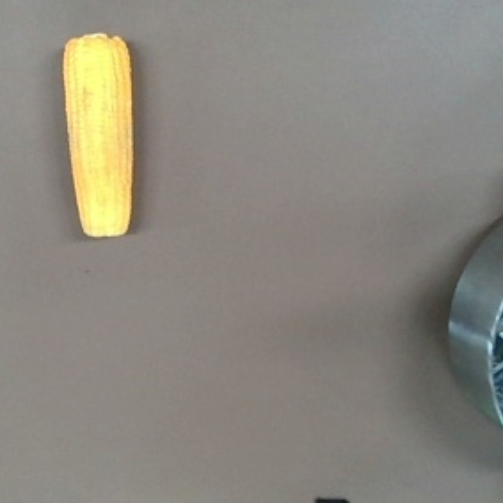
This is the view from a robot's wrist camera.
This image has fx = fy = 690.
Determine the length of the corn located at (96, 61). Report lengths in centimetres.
15.2 centimetres

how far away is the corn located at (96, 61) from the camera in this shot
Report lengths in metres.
0.506 metres

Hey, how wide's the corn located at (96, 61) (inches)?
1.9 inches

